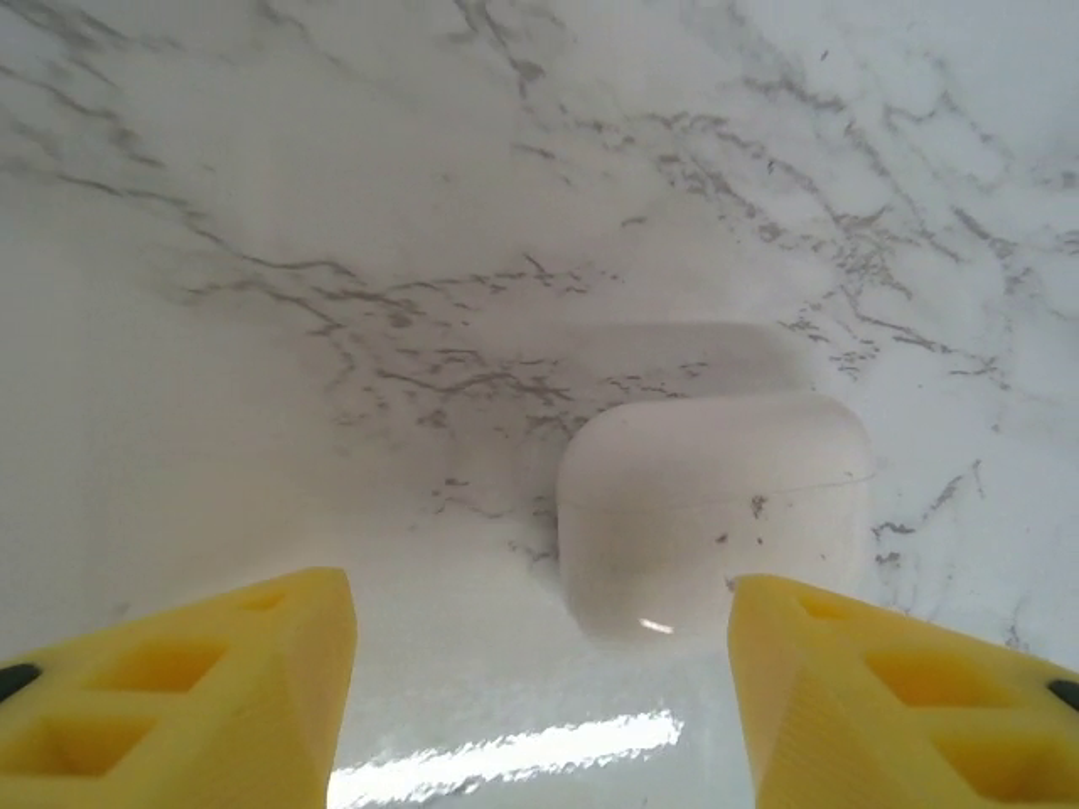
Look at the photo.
**Question:** How long do you think the shut white case at (712, 506) is?
(1) 10.1 cm
(2) 5.5 cm
**Answer:** (2) 5.5 cm

**Question:** Any idea how wide the shut white case at (712, 506) is?
(1) 3.9 cm
(2) 12.2 cm
(3) 8.4 cm
(4) 5.7 cm
**Answer:** (1) 3.9 cm

**Question:** Compute the depth of the shut white case at (712, 506) in camera coordinates.
(1) 4.8 cm
(2) 10.5 cm
**Answer:** (2) 10.5 cm

